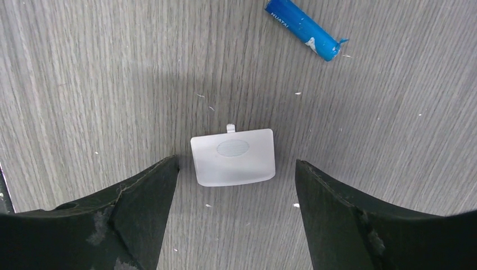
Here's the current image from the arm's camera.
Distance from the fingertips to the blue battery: 8.6 cm.
